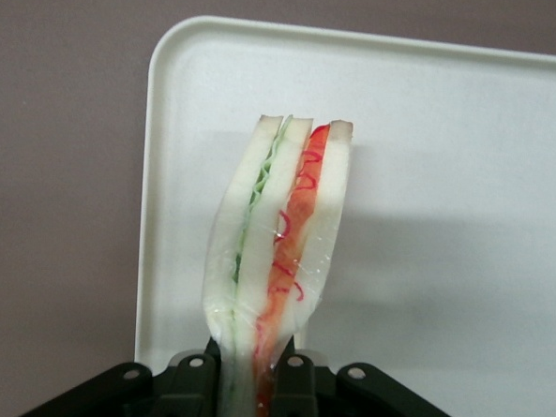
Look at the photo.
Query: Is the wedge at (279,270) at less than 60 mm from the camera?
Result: No.
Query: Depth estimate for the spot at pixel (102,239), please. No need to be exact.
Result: About 236 mm.
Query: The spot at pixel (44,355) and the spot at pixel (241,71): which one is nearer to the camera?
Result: The spot at pixel (241,71).
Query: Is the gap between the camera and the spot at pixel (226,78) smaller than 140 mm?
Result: No.
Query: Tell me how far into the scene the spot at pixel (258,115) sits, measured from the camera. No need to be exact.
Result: About 218 mm.
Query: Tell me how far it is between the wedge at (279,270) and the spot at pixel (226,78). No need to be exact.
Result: About 133 mm.
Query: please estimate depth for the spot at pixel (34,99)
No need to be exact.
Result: About 226 mm.
